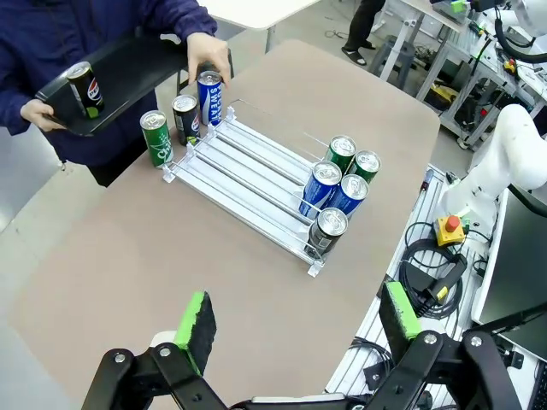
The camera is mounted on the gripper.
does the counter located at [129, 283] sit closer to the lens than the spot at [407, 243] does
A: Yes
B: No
A
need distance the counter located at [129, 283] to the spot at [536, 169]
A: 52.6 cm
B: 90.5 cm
B
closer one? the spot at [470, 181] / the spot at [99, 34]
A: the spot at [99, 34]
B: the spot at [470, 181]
A
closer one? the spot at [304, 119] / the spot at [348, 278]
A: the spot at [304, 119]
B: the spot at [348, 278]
B
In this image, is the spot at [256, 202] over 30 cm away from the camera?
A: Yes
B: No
A
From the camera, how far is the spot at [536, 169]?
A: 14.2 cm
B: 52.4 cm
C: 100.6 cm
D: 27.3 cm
B
